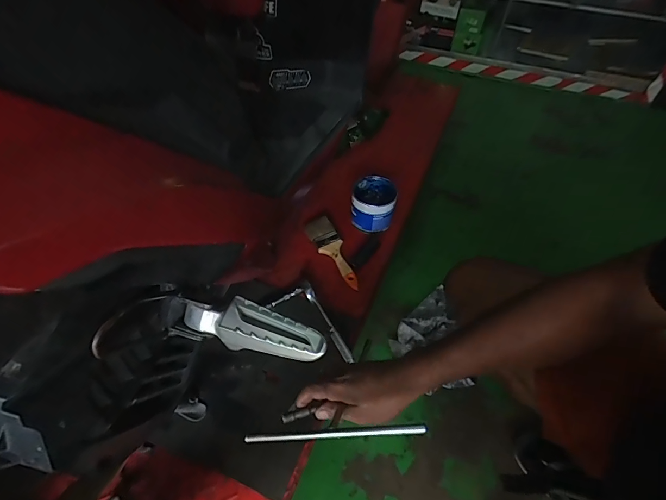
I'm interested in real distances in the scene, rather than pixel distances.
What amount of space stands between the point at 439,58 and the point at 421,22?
0.577 ft

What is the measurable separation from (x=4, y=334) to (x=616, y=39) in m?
1.995

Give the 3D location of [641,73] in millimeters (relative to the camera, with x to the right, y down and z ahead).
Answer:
(1152, -658, 1336)

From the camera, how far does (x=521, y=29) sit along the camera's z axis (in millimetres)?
1626

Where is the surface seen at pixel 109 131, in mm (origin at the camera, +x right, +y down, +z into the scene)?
(-123, -65, 197)

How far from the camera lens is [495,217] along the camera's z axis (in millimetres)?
1541

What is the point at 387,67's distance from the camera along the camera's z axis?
104.5 cm

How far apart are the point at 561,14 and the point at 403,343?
4.518ft

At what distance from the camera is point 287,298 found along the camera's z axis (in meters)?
0.700

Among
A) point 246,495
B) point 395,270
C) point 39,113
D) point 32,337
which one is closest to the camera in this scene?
point 39,113

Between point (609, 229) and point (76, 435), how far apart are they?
1.931 meters

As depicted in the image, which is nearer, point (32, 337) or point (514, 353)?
point (32, 337)

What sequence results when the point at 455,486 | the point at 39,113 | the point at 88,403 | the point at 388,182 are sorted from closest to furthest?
the point at 39,113 → the point at 88,403 → the point at 455,486 → the point at 388,182

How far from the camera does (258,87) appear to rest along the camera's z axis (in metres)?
0.670

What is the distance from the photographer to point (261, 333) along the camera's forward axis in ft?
0.795

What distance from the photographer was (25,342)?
214 mm

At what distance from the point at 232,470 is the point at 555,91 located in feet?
5.741

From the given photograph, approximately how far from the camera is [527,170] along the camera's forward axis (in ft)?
4.771

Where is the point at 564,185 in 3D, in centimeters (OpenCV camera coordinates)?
(95.4, -26.8, 147.8)

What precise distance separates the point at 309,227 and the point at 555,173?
1182 mm

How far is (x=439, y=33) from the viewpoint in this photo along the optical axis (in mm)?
1569

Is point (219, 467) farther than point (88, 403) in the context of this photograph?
Yes
